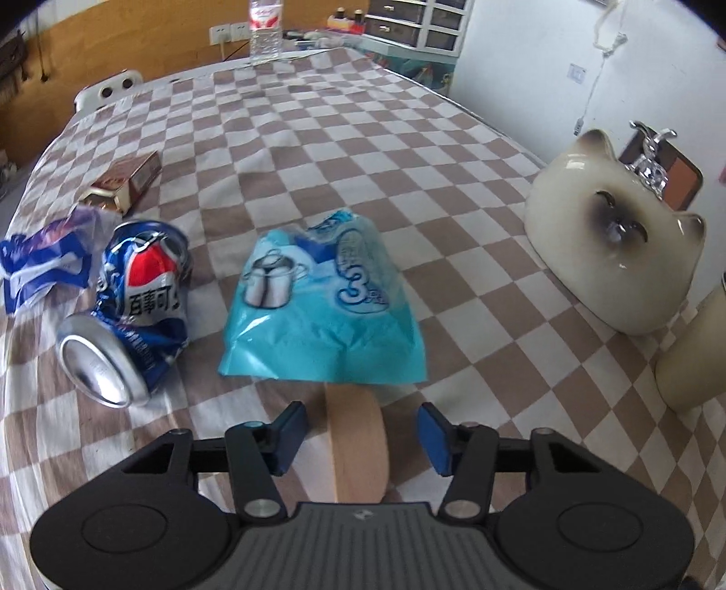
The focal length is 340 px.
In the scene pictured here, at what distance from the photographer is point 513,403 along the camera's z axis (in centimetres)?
17.8

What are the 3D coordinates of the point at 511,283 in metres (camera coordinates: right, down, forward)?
(0.110, -0.035, 0.230)

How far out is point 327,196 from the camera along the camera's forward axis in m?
0.264

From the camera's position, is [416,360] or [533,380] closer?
[416,360]

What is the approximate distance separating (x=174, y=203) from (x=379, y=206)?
0.580 feet

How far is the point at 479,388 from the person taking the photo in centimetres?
18.1

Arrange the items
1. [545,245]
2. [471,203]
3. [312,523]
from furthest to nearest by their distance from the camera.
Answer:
1. [471,203]
2. [545,245]
3. [312,523]

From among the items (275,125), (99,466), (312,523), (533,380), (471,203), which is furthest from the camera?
(275,125)

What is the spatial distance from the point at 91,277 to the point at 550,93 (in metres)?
1.125

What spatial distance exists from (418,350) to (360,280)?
0.045 m

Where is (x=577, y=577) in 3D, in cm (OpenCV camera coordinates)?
(3.4, 3.9, 3.5)

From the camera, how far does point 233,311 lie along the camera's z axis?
0.161m

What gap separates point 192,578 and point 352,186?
29.0 centimetres

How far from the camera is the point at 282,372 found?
157mm

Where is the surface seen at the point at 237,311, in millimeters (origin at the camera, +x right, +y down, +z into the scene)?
(-61, -10, 159)

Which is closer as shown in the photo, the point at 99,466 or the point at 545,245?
the point at 99,466

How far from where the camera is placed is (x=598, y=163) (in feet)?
0.613

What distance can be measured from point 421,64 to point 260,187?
40.82 inches

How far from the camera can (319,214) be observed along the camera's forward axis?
24.9 cm

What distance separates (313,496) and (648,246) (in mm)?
261

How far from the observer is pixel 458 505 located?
60mm

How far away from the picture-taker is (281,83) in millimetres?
436
